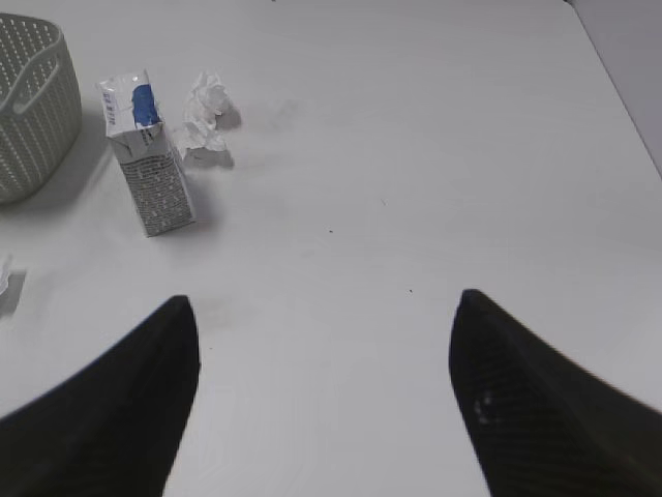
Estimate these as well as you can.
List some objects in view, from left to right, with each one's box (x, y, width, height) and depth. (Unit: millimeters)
- gray plastic basket: [0, 12, 82, 192]; 379 mm
- crumpled white tissue: [0, 256, 11, 39]; 353 mm
- white carton: [98, 71, 96, 165]; 339 mm
- crumpled white tissue: [175, 71, 55, 86]; 442 mm

